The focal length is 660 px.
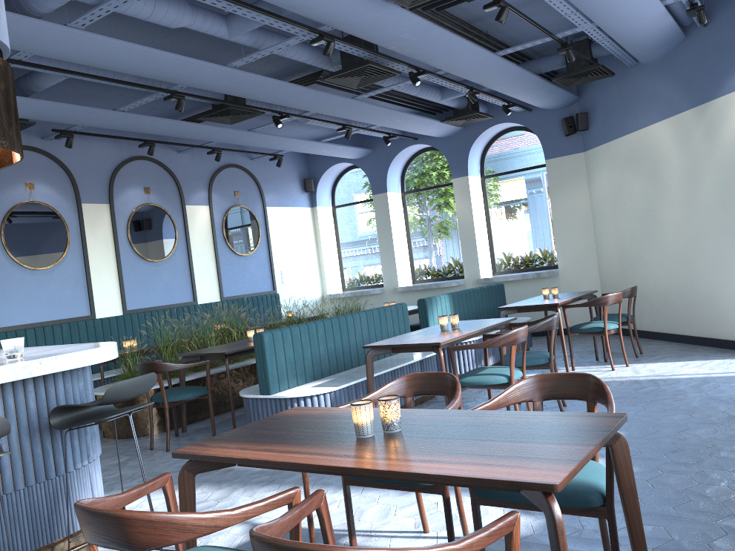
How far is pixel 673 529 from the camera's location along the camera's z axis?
2.96m

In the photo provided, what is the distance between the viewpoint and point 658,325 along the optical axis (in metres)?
8.39

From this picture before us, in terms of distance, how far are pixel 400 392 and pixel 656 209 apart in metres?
6.11

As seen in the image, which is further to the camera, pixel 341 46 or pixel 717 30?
pixel 717 30

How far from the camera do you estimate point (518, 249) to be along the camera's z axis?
1085cm

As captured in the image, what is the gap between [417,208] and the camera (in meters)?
11.9

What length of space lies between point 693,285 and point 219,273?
679cm

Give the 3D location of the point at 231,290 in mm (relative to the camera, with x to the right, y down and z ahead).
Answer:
(-2205, 241, 10703)

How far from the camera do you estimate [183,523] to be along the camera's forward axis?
67.4 inches

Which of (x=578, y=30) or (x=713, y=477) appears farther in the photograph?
(x=578, y=30)

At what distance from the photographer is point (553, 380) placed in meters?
2.81

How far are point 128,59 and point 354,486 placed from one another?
4071mm

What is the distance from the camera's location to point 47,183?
8.33m

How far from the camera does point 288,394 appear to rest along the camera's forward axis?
5.14m

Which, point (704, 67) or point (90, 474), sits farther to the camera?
point (704, 67)

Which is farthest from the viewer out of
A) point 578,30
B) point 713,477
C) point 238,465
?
point 578,30

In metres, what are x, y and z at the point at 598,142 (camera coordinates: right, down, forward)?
(3.25, -1.87, 9.22)

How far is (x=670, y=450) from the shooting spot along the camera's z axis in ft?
13.3

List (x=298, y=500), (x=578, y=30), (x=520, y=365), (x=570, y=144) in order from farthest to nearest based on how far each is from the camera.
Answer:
(x=570, y=144), (x=578, y=30), (x=520, y=365), (x=298, y=500)

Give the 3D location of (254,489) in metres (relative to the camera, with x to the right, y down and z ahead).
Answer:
(-0.74, 1.40, 4.30)

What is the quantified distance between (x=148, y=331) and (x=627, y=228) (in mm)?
6718

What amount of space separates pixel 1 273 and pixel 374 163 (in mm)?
6262

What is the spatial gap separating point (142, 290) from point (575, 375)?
772 cm
